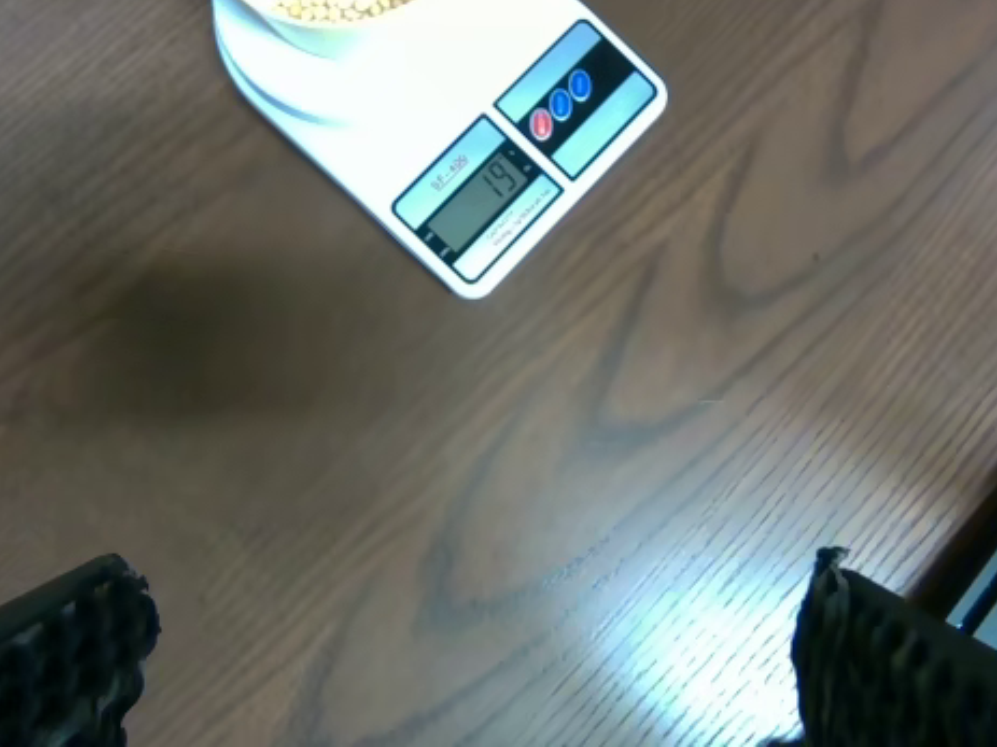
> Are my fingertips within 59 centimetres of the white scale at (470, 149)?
Yes.
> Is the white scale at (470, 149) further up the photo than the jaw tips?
Yes.
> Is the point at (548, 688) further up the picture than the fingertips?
No.
